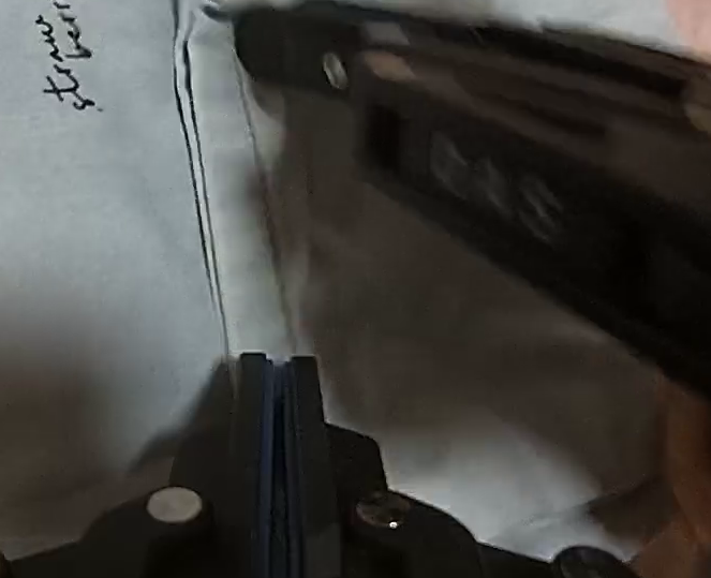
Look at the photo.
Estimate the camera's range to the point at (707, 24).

298 mm

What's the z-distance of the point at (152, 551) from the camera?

70 mm

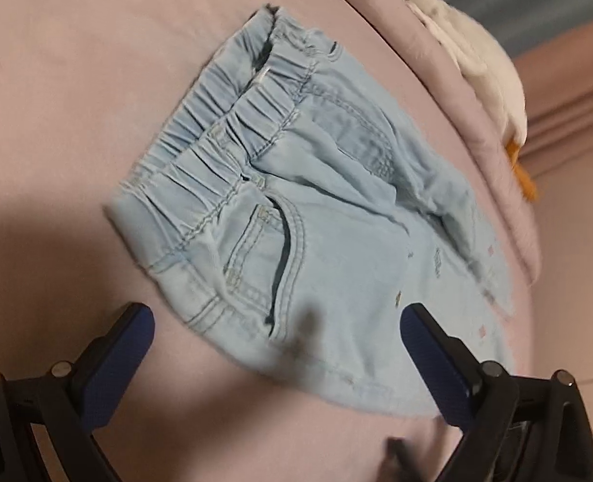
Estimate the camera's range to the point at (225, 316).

126 mm

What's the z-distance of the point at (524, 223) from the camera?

686 mm

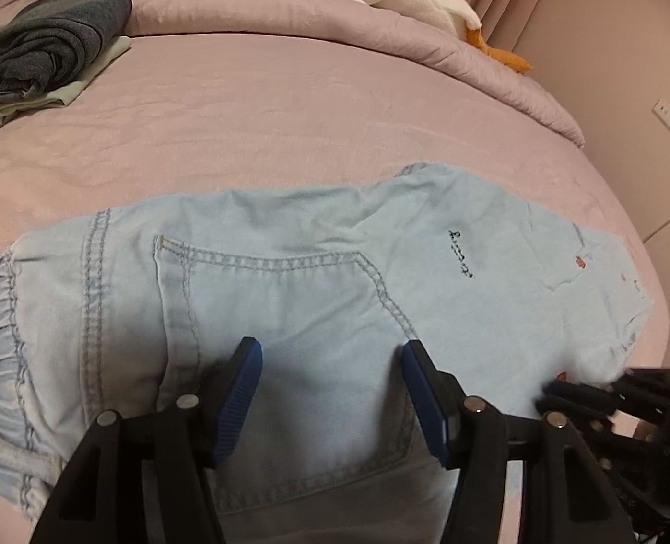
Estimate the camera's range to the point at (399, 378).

121 mm

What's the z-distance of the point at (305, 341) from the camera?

120 mm

